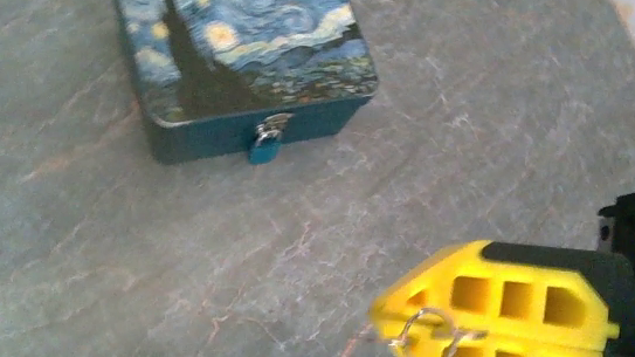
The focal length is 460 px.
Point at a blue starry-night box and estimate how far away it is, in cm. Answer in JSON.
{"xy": [242, 39], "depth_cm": 32.4}
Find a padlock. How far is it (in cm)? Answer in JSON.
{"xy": [266, 148], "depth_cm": 36.7}
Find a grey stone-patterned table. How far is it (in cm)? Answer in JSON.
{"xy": [109, 269], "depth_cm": 32.3}
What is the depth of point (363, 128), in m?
0.433
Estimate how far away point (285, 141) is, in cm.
39.0
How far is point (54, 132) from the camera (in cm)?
33.3
